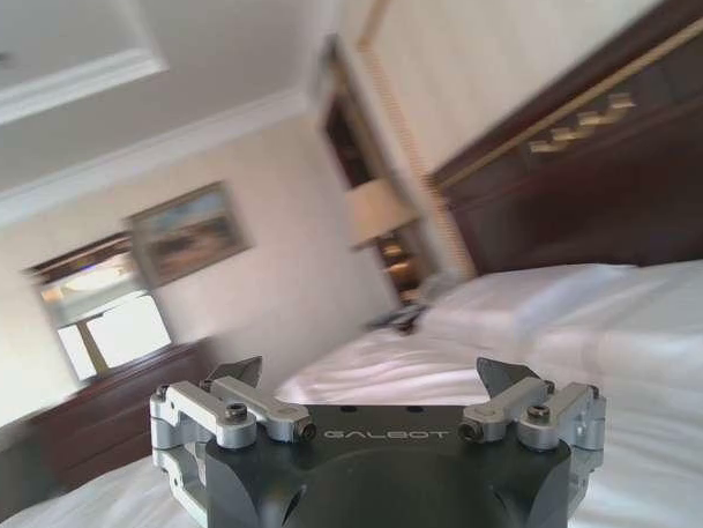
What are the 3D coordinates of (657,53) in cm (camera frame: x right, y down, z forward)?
(61.3, -42.1, 90.1)

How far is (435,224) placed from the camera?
2.35 meters

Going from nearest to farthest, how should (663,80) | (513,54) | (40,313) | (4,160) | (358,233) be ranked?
(663,80)
(513,54)
(358,233)
(4,160)
(40,313)

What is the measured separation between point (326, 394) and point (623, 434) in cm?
64.6

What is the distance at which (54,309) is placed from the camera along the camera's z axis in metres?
3.23

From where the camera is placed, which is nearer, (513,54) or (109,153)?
(513,54)

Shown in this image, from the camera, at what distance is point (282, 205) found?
3.62 m

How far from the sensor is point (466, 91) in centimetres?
162.5

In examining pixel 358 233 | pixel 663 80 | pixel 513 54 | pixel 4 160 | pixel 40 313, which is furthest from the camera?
pixel 40 313

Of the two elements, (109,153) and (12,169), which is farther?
(109,153)

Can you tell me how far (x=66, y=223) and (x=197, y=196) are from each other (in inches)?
37.87

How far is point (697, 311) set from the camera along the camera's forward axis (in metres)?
0.69

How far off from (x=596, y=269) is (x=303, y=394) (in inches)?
34.00

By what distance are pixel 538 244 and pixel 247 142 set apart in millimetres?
2676

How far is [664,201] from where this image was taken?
1.03m

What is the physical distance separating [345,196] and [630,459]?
323.7cm

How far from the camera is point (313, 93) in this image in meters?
3.48

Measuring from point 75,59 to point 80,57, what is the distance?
30mm

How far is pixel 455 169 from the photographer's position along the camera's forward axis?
1823 mm

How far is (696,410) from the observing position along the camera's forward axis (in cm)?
60.2

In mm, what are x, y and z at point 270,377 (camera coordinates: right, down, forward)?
(-624, 876, 3506)

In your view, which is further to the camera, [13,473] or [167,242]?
[167,242]

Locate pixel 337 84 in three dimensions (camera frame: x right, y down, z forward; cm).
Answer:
(-8.4, -110.0, 277.4)
